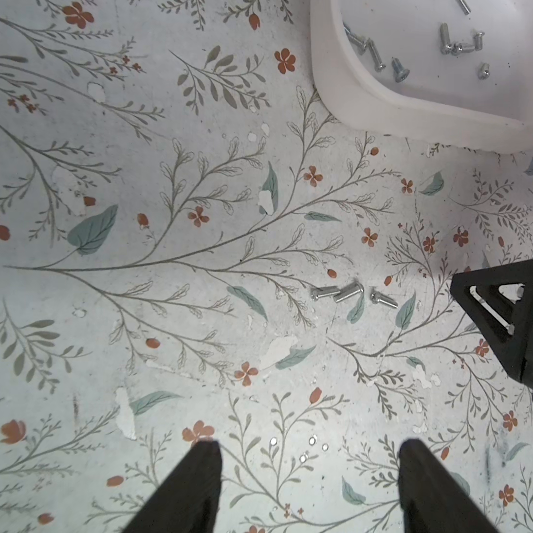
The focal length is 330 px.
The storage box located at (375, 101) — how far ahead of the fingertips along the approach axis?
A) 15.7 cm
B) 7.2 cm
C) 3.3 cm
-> A
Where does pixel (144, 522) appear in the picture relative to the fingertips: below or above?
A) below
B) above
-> A
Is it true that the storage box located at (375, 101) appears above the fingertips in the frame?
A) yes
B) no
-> A
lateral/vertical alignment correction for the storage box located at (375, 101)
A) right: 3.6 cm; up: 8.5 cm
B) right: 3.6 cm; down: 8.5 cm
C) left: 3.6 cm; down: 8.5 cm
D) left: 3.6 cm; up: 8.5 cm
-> A
